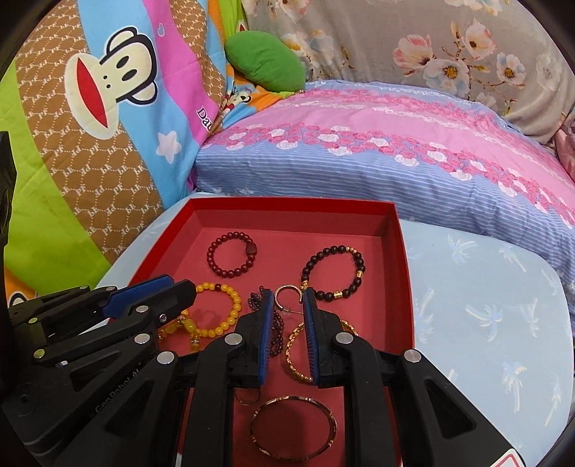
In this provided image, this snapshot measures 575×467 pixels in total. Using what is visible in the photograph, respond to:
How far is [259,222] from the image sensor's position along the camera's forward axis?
25.8 cm

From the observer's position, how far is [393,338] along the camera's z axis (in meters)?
0.147

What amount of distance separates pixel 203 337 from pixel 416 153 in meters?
0.385

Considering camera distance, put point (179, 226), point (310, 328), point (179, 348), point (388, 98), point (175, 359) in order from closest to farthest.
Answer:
point (175, 359)
point (310, 328)
point (179, 348)
point (179, 226)
point (388, 98)

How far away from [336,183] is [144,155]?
1.007 feet

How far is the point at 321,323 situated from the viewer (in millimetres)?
90

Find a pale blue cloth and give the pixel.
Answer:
(485, 305)

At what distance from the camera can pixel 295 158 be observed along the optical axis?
32.2 cm

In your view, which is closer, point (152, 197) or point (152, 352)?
point (152, 352)

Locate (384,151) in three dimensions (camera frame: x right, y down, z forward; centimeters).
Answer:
(15.2, -14.3, 31.0)

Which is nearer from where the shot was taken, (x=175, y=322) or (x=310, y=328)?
(x=310, y=328)

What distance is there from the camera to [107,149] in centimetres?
23.0

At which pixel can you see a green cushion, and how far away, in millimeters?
(266, 61), 576 millimeters

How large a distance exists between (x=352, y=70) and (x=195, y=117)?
2.566 feet

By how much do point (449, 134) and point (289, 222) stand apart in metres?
0.440

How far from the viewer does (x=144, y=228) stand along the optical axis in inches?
12.49

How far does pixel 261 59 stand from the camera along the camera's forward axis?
0.566 metres

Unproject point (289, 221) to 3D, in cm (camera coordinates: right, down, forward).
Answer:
(0.2, -2.2, 24.7)

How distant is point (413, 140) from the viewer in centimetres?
33.4
